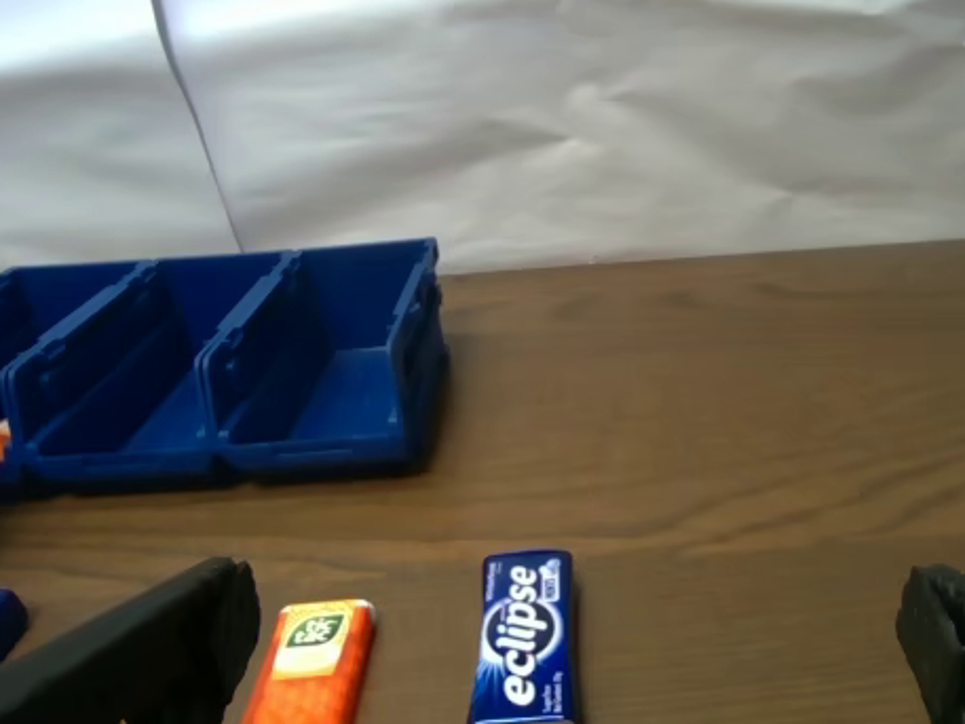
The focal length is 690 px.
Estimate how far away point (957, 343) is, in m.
0.47
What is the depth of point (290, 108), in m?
0.54
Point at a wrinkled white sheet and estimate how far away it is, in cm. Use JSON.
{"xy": [619, 112], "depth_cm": 55.4}
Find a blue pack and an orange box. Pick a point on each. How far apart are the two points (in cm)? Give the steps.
Blue pack: pixel (526, 665), depth ≈ 25.2 cm
Orange box: pixel (309, 680), depth ≈ 25.9 cm
Offset across the image ≈ 8.3 cm
Depth offset = 25.9 − 25.2 = 0.7 cm
Straight-line distance = √(offset across the image² + depth offset²) = √(8.3² + 0.7²) = 8.3 cm
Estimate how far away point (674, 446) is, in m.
0.39
